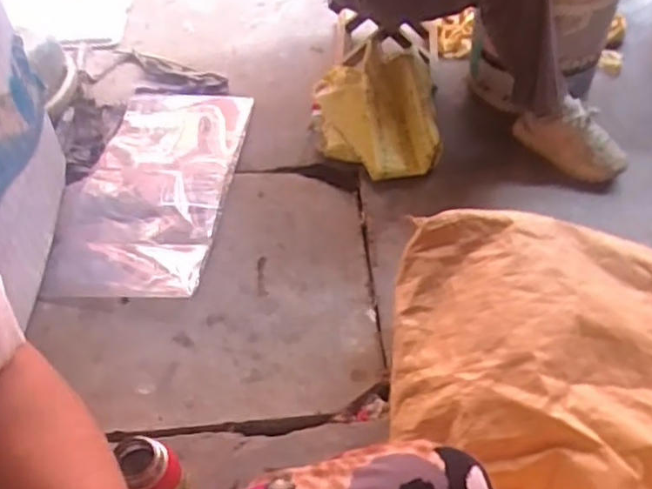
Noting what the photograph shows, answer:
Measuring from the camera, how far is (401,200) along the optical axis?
1.25 meters

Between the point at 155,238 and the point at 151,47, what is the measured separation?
0.73 m

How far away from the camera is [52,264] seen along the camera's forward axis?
3.860ft

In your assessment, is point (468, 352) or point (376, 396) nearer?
point (468, 352)

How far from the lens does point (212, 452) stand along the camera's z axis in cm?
94.5

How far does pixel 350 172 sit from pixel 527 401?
65.3 centimetres

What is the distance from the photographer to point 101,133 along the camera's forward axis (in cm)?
140.4

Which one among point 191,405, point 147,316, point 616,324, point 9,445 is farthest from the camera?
point 147,316

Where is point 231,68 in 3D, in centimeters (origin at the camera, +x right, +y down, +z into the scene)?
(-20.7, -39.4, 157.7)

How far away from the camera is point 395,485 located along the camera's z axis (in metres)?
0.43

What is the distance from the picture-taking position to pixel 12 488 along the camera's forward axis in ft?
0.99

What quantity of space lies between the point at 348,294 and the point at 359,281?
0.03 m

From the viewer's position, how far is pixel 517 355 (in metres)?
0.78

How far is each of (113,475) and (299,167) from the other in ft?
3.46

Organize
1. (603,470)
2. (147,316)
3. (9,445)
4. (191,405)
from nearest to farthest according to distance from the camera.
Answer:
(9,445), (603,470), (191,405), (147,316)

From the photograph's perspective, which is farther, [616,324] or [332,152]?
[332,152]

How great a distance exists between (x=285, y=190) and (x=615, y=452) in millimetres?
804

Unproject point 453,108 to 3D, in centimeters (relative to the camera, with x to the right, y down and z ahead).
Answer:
(26.2, -27.5, 136.0)

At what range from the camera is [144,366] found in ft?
3.32

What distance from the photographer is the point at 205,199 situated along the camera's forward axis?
51.85 inches

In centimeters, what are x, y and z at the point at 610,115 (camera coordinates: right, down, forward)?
(57.0, -25.8, 130.2)

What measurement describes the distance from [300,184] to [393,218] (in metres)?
0.24

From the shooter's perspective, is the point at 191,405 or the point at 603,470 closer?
the point at 603,470
